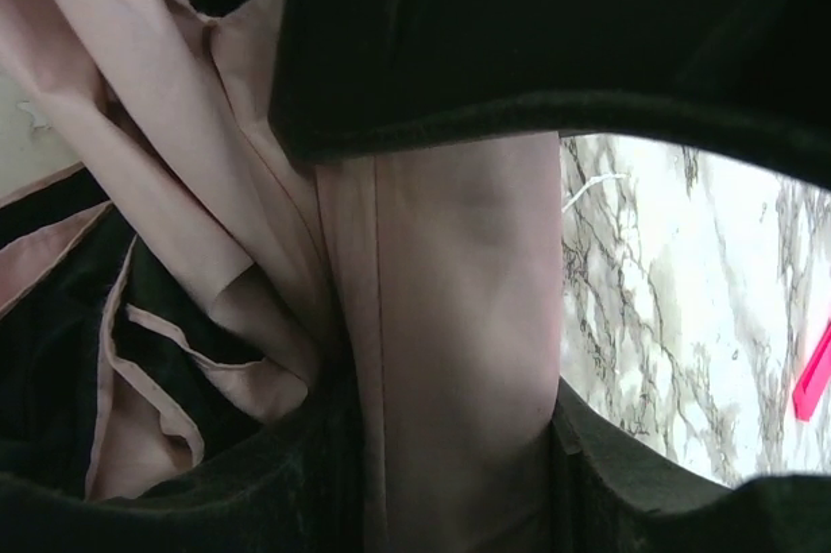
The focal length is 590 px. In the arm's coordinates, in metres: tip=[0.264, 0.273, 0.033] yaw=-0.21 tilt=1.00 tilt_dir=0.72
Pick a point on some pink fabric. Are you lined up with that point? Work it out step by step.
Pink fabric: at (422, 229)
Where the gripper would land if lowered straight down: (403, 361)
Error right in the image: about -0.035 m (measured parallel to the ground, though from here the point appears right of the landing spot)
Error up in the image: about 0.038 m
Image right, in the arm's axes = (cos(yaw), sin(yaw)) = (cos(-0.21), sin(-0.21)) = (0.978, -0.208)
Image up, in the arm's axes = (-sin(yaw), cos(yaw)) = (0.208, 0.978)
Move = error right * image right + error up * image up = -0.035 * (0.978, -0.208) + 0.038 * (0.208, 0.978) = (-0.026, 0.044) m
New position = tip + move = (0.264, 0.273) + (-0.026, 0.044) = (0.238, 0.317) m
Distance to move = sqrt((-0.026)^2 + 0.044^2) = 0.051 m
Lined up (within 0.02 m)? 0.051 >= 0.02, so no
